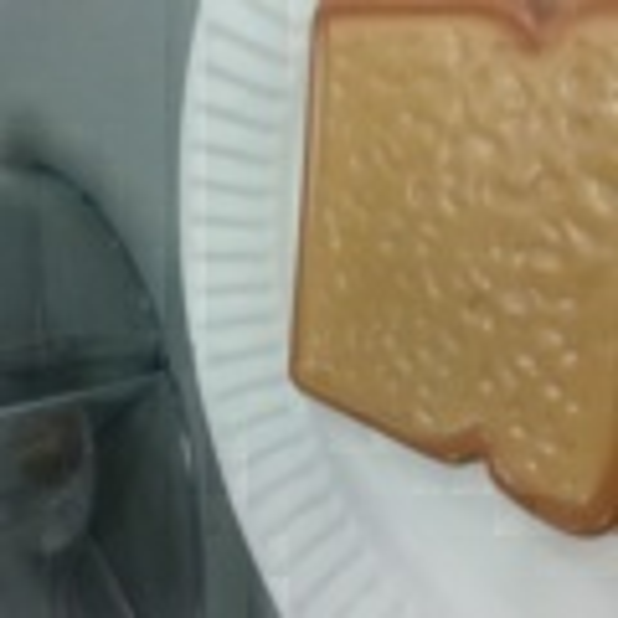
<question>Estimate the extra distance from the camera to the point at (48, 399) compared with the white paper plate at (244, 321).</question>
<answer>4.1 centimetres</answer>
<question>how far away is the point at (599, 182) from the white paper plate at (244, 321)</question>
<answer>10.3 centimetres</answer>
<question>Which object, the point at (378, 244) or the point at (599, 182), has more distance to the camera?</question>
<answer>the point at (378, 244)</answer>
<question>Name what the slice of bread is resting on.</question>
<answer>A plate with a ridged rim.</answer>
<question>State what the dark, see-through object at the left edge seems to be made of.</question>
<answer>Clear or tinted plastic.</answer>
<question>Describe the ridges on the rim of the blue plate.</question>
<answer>The plate is white, not blue; its rim has short radial ridges.</answer>
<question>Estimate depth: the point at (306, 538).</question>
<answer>18.4 centimetres</answer>
